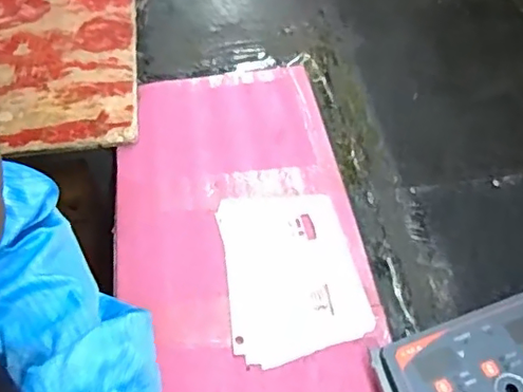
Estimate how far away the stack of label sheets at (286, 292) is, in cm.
65.2
